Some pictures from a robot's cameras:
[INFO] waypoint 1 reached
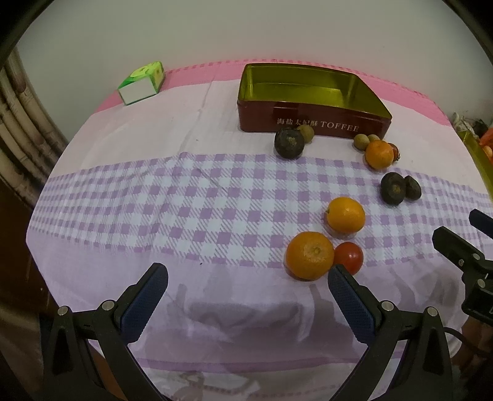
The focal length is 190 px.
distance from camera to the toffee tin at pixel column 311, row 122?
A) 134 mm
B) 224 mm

B

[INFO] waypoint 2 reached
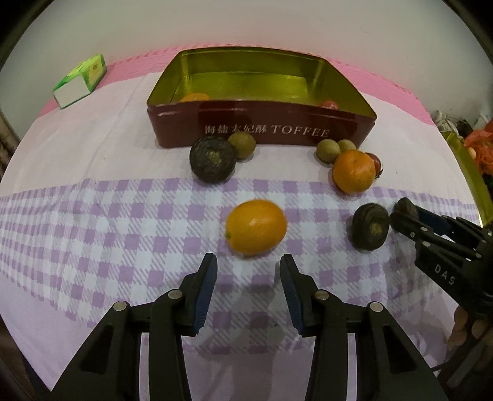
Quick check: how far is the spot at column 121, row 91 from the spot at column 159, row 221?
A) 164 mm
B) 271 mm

B

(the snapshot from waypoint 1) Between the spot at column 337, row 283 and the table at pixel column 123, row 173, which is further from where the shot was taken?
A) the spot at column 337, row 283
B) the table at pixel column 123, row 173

B

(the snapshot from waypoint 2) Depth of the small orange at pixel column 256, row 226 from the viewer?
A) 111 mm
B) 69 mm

A

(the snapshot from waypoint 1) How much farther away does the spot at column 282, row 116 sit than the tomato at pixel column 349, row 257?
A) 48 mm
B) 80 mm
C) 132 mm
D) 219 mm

B

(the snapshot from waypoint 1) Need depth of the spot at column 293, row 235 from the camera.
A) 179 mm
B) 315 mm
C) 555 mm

A

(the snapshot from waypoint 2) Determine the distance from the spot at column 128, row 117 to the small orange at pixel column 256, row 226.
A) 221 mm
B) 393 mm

A

